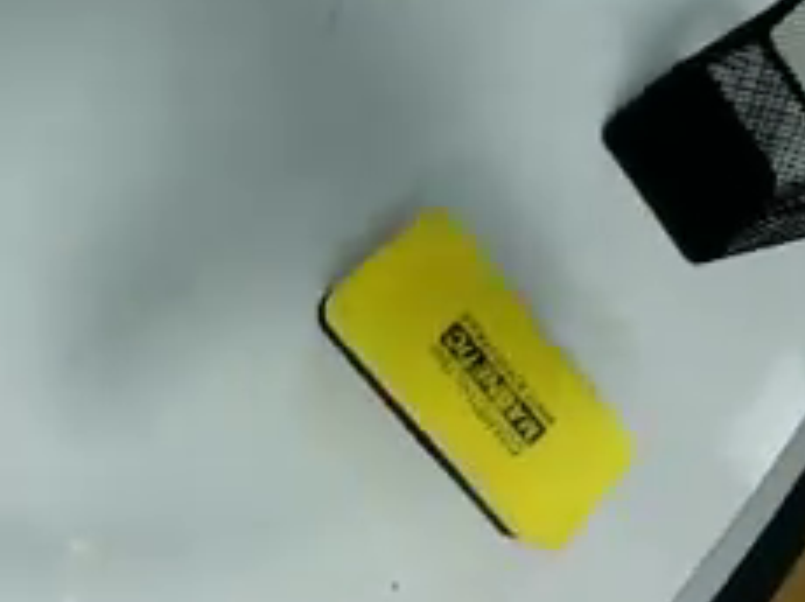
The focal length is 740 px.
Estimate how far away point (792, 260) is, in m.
0.305
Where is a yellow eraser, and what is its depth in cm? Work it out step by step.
Position in the image: (439, 330)
Endpoints: (373, 253), (590, 513)
Size in pixels = √((590 − 373)² + (513 − 253)²) = 339 px
Actual size ≈ 11.0 cm
Distance = focal length × actual size / size in pixels = 740 × 11.0 / 339 = 24.0 cm
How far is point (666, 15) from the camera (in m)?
0.294
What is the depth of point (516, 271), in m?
0.262
